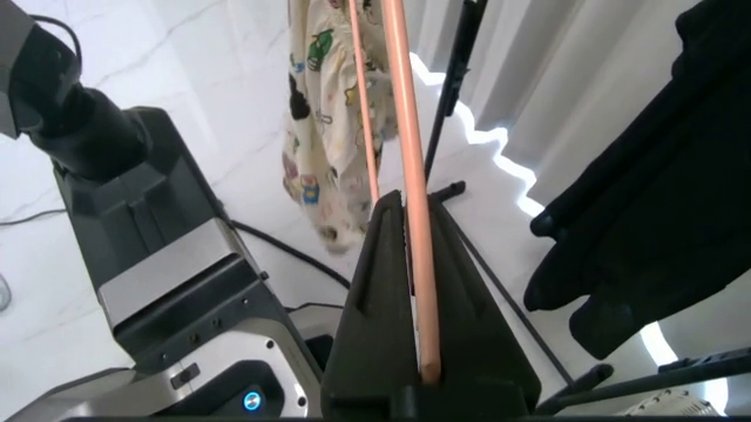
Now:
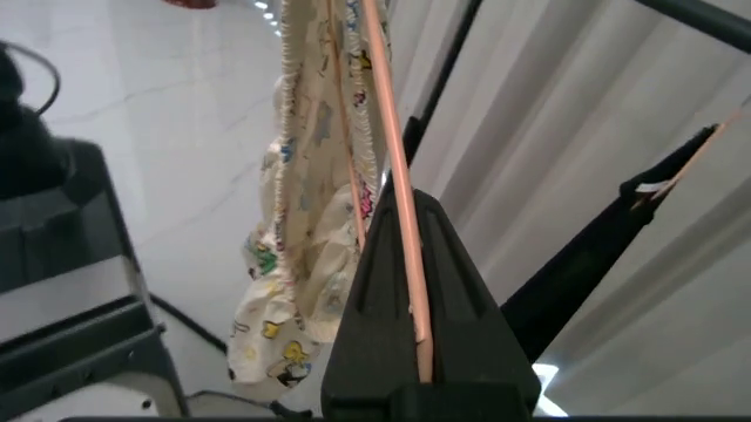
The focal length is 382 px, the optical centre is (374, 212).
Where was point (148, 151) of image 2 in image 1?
[203, 86]
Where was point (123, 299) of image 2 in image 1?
[227, 257]
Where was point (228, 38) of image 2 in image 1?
out of view
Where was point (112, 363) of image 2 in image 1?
[233, 312]
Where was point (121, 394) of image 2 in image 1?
[248, 337]
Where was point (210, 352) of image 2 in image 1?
[303, 266]
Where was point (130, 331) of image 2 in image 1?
[240, 284]
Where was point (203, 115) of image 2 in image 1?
[244, 36]
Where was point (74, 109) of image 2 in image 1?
[126, 56]
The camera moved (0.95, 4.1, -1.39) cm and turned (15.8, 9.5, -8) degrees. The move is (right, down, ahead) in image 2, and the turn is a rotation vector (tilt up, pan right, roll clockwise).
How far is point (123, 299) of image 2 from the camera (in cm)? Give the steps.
Match in image 1: (227, 257)
Lens distortion: small
Without the rotation = (227, 257) rotated by (-15.8, -9.5, 8) degrees = (121, 349)
Parallax in y = 349 - 299 = 50 px
Pixels from centre = 349 - 212 = 137 px
Depth = (focal length * move down - pixels from centre * move ahead) / parallax = (382 * 4.1 - 137 * (-1.39)) / 50 = (1566.2 - (-190.43)) / 50 = 1756.63 / 50 = 35.1 cm
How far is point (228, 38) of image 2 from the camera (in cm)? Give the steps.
Match in image 1: out of view, so can't triangulate
Depth ~ 229.8 cm
